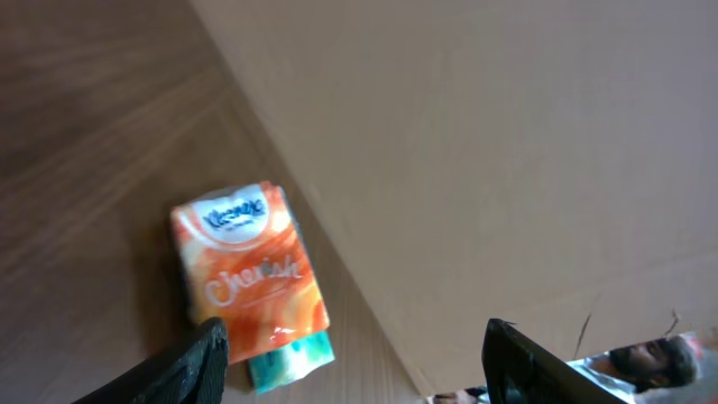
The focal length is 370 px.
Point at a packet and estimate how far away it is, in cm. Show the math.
Location: (252, 287)
Endpoints: (189, 289), (304, 251)
Size in the image = sqrt((304 - 189)^2 + (289 - 251)^2) = 121 px
True size: about 5.2 cm
Depth = focal length * true size / size in the image = 370 * 5.2 / 121 = 15.9 cm
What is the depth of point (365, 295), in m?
0.417
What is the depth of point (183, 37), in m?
0.248
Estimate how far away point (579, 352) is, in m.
0.475
